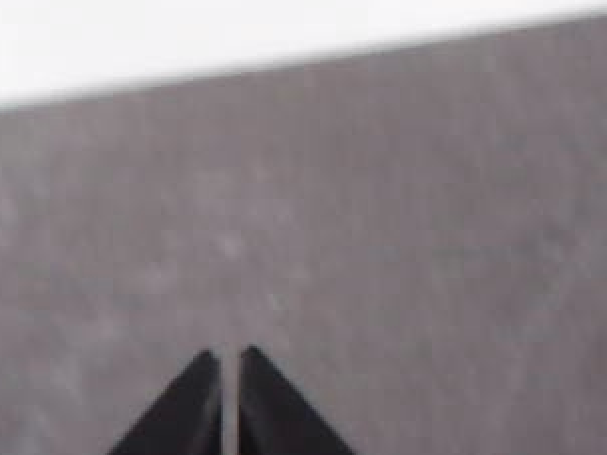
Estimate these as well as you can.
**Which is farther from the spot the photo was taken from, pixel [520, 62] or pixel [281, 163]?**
pixel [520, 62]

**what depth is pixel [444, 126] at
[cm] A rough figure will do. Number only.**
61

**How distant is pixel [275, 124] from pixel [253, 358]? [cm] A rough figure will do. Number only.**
54

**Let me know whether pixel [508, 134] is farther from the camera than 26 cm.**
yes

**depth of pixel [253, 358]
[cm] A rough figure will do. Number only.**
12

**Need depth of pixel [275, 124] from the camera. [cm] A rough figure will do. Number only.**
65

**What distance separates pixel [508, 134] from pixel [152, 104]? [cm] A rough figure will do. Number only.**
29

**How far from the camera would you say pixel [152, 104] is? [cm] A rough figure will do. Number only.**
71

